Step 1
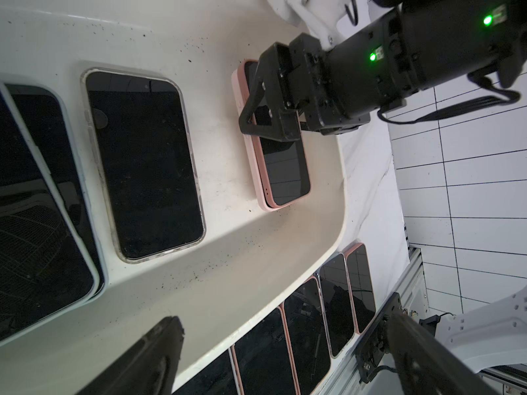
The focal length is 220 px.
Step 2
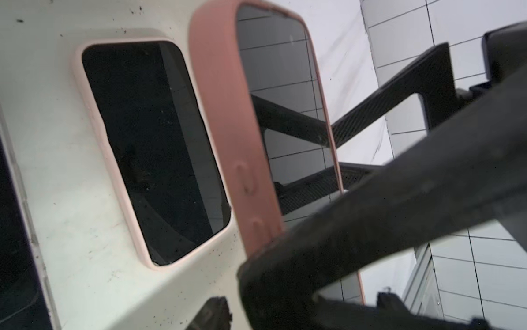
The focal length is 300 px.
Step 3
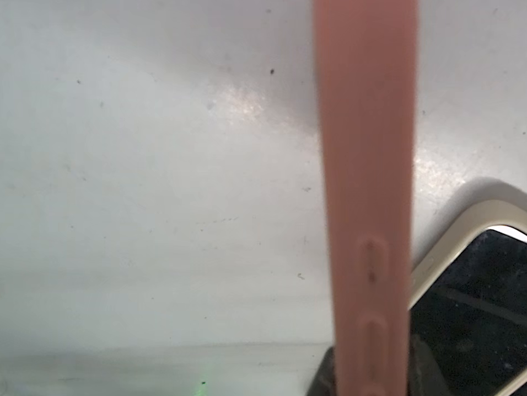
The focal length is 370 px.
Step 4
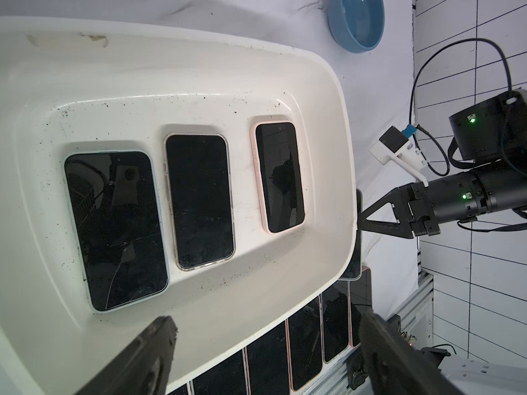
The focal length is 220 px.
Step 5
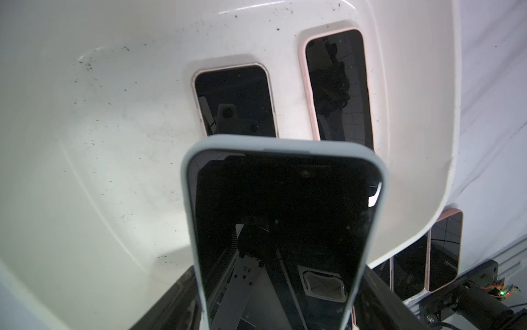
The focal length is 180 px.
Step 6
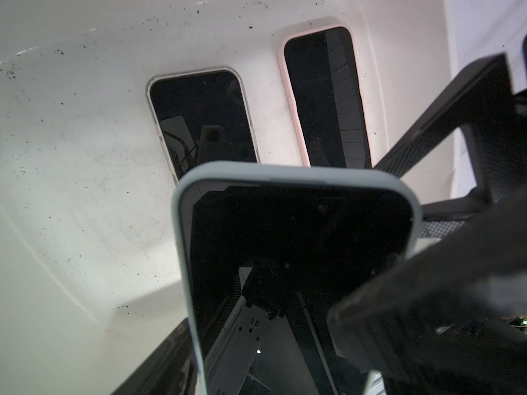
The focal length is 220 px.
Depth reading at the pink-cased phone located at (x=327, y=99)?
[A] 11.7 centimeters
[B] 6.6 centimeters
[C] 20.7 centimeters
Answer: [C]
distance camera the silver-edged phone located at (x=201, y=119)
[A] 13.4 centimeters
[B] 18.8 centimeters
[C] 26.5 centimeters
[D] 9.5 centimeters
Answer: [B]
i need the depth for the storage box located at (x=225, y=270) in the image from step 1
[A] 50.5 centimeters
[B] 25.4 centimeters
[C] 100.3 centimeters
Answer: [B]
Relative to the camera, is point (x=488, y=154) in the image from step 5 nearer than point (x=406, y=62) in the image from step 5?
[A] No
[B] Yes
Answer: [A]
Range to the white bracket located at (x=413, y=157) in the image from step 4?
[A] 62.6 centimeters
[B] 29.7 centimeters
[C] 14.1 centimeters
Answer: [B]
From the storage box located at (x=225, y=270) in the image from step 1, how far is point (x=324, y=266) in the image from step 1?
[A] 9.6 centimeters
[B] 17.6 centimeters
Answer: [B]
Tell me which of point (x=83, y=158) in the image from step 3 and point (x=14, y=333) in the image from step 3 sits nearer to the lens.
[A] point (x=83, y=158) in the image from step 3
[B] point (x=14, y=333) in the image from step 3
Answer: [A]
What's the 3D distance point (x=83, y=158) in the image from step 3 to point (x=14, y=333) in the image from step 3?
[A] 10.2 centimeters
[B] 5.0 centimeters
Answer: [A]
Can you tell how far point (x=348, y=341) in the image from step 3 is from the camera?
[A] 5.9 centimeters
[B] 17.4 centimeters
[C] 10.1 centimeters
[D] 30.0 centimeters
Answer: [A]
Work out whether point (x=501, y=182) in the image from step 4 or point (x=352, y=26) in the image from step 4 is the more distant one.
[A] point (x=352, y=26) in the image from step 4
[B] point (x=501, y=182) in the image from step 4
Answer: [A]
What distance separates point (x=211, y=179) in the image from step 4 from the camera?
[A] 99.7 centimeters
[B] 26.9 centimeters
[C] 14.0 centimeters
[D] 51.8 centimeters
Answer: [B]
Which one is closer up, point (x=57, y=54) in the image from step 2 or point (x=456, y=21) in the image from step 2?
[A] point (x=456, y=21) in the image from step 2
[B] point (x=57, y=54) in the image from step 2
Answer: [B]
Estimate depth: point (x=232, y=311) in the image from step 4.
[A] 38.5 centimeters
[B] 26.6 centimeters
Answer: [B]
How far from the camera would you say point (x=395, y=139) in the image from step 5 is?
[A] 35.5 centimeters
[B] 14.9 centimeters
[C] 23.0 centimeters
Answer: [C]
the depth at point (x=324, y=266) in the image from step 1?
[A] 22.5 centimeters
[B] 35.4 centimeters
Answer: [B]
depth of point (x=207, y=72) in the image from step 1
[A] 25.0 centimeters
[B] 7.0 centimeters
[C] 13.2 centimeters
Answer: [A]
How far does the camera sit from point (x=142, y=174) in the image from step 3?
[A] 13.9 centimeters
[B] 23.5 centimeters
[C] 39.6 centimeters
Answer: [A]
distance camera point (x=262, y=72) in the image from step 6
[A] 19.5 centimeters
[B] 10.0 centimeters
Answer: [A]
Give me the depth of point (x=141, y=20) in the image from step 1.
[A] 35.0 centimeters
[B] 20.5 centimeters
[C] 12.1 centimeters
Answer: [B]
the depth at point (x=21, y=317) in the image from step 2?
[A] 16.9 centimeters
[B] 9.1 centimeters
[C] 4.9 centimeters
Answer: [A]
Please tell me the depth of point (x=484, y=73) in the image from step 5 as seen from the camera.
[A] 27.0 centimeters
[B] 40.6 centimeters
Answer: [A]
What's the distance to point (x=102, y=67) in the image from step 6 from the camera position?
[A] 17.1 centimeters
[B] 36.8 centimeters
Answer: [A]
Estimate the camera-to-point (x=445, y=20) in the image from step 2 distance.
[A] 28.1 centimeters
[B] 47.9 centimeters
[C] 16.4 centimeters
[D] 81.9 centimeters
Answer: [B]
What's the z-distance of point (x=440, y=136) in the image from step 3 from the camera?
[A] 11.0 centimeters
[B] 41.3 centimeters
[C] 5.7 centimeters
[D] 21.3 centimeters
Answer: [A]
